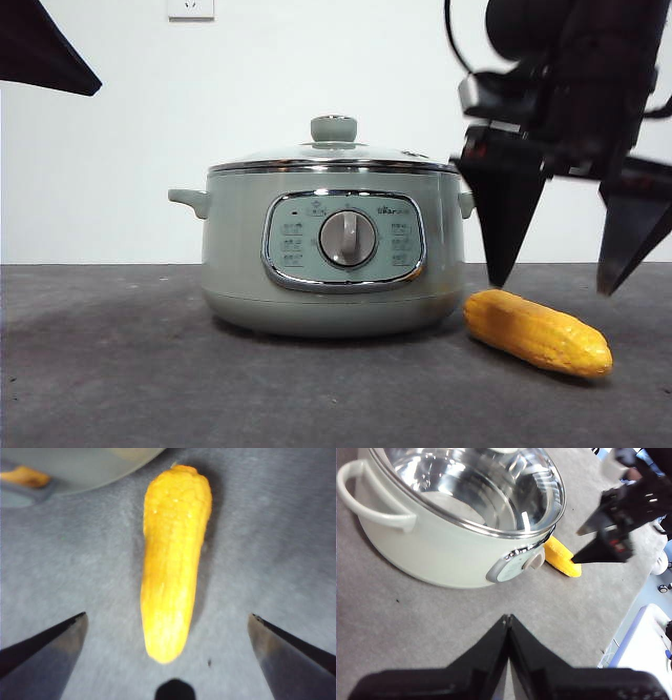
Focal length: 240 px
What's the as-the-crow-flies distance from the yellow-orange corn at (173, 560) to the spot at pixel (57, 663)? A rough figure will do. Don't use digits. eight centimetres
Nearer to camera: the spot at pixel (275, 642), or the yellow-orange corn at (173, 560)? the spot at pixel (275, 642)
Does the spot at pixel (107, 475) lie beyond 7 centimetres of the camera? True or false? true
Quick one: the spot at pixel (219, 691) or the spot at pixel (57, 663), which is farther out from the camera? the spot at pixel (219, 691)
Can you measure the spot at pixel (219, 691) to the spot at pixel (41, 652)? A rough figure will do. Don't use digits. sixteen centimetres
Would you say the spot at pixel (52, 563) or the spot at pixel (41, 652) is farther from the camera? the spot at pixel (52, 563)
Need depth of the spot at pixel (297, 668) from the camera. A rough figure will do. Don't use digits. nine centimetres
